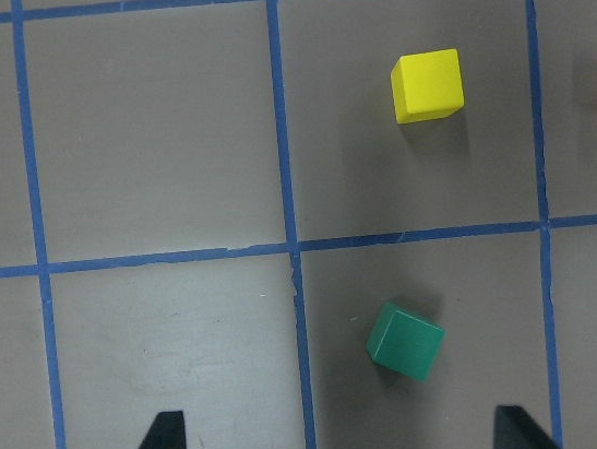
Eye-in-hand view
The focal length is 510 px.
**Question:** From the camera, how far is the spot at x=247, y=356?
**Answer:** I'd say 48.2 centimetres.

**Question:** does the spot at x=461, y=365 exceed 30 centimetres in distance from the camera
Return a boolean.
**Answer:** True

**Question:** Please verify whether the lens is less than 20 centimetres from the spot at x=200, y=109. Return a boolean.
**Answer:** False

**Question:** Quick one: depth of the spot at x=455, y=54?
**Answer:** Approximately 43.3 centimetres.

